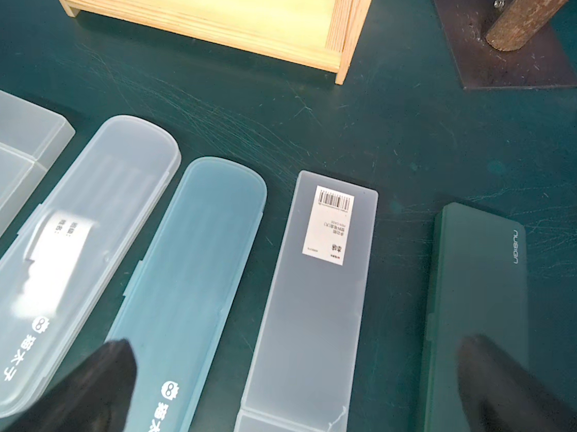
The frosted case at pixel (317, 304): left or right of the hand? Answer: right
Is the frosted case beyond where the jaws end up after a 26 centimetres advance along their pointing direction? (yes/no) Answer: no
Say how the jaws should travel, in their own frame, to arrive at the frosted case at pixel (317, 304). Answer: 2.1 centimetres right, 11.8 centimetres down, 13.2 centimetres forward
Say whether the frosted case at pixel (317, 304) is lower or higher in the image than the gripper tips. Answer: higher
